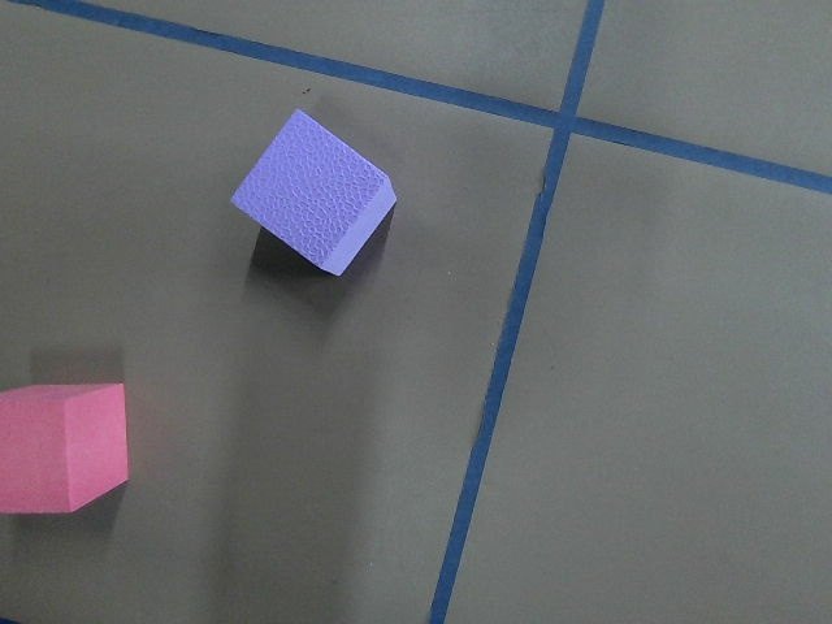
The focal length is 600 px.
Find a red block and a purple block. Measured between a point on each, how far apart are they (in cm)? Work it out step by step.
Red block: pixel (61, 446), depth: about 31.2 cm
Purple block: pixel (313, 193), depth: about 31.0 cm
Difference in the image plane: about 18.6 cm
Depth difference = 31.2 - 31.0 = 0.2 cm
Distance = sqrt(difference in the image plane^2 + depth difference^2) = sqrt(18.6^2 + 0.2^2) = 18.6 cm
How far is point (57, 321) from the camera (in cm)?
38.3
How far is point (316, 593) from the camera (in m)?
0.38
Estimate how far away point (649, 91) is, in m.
0.36
